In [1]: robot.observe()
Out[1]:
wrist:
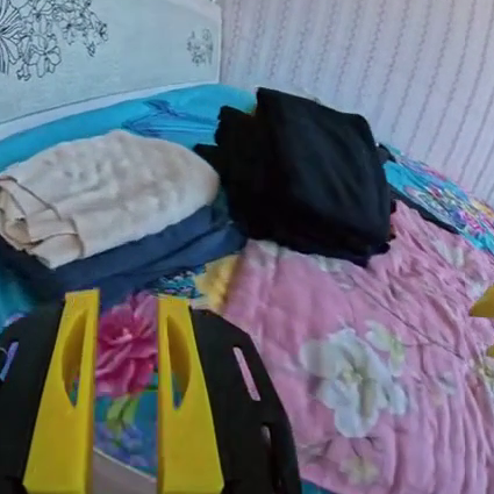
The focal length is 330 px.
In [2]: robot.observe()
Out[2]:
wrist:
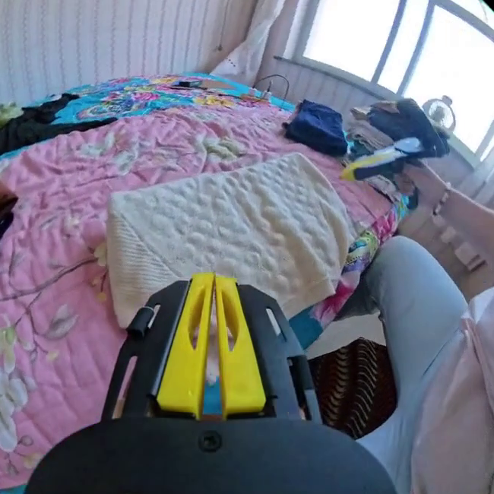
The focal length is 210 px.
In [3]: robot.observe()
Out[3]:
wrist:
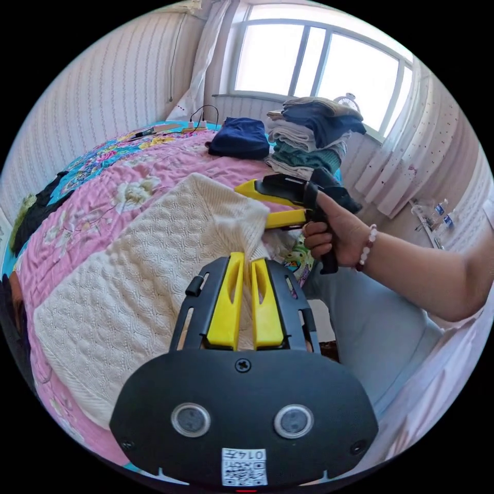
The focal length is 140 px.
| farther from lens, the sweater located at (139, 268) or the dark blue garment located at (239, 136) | dark blue garment |
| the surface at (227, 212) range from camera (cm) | 25.2 |
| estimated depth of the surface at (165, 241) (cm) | 21.3 |
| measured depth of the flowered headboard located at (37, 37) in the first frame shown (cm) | 63.7 |
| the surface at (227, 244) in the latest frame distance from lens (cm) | 23.1 |
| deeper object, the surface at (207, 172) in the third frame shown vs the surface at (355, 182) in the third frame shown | surface at (355, 182) in the third frame shown |
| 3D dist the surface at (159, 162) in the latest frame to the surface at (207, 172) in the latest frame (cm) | 23.0 |
